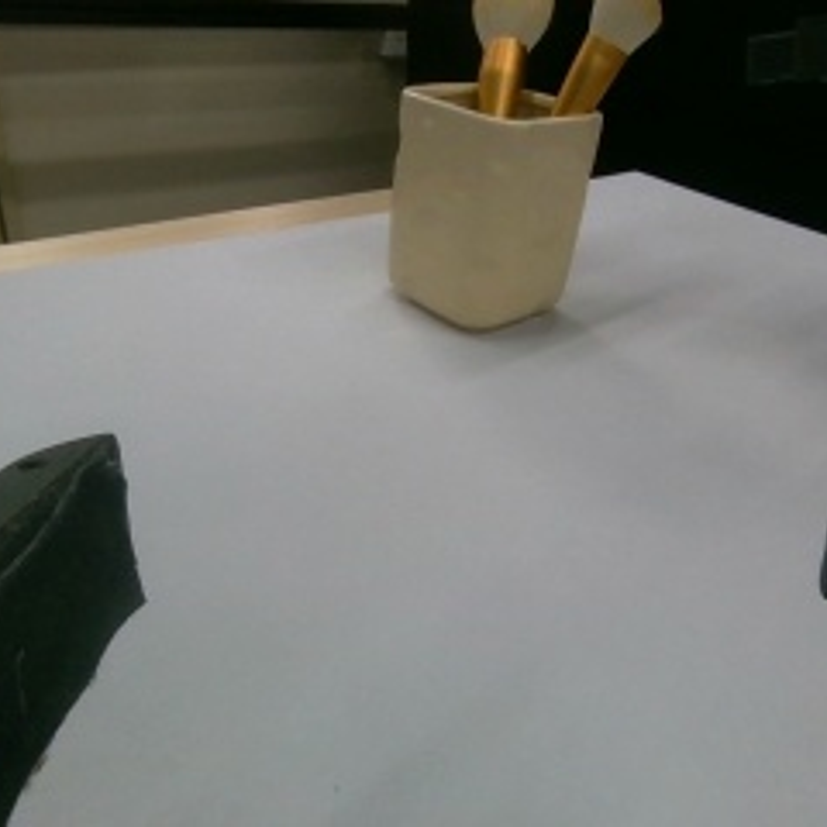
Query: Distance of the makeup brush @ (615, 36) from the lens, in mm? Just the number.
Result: 347
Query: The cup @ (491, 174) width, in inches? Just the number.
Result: 4
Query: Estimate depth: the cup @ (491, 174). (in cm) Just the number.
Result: 34
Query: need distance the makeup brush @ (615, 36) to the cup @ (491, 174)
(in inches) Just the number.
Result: 4
